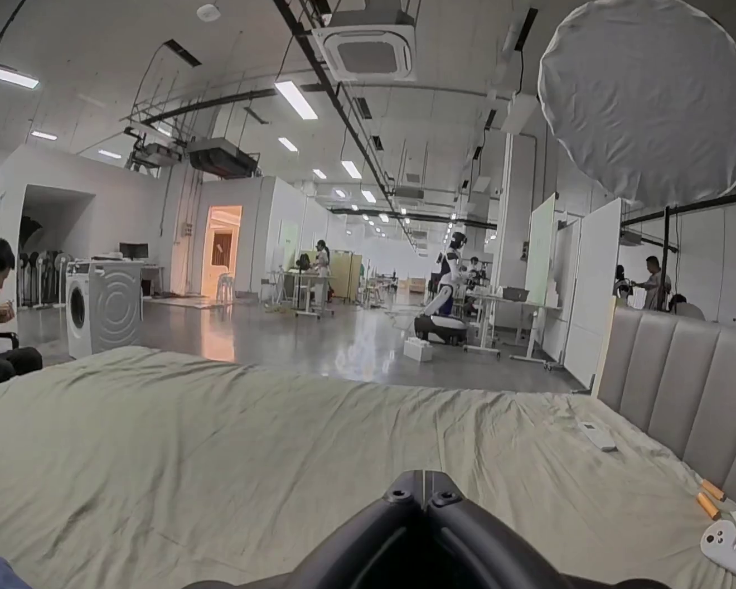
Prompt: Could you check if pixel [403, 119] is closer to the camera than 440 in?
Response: Yes.

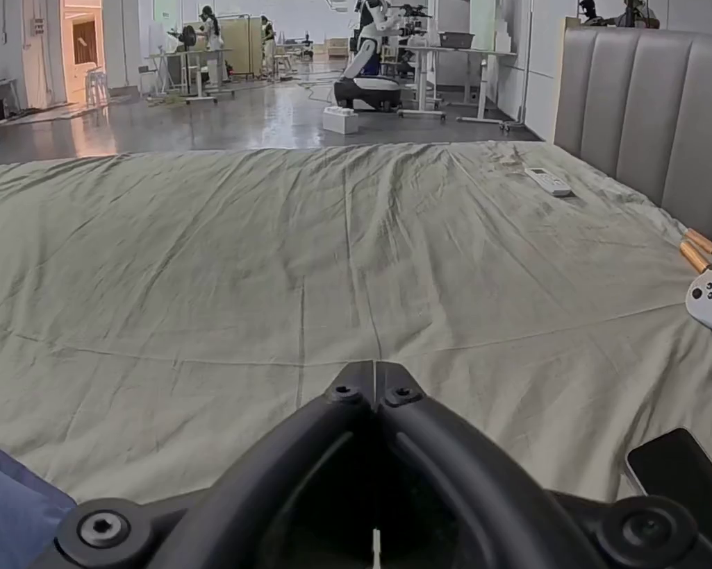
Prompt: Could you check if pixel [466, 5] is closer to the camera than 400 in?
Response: Yes.

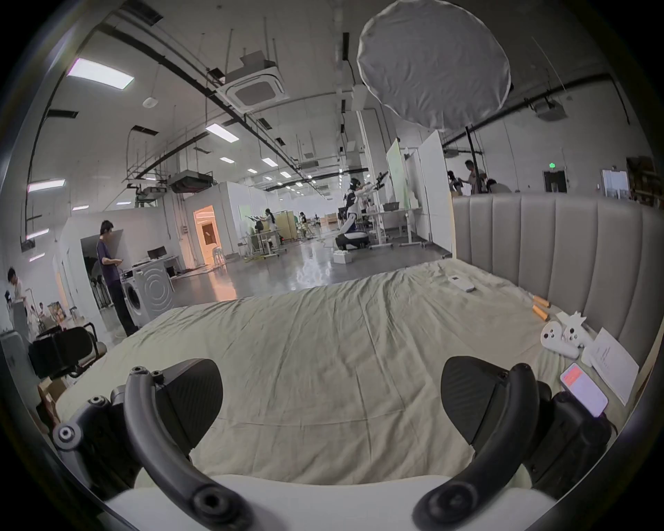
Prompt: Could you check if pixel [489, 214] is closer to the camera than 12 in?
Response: No.

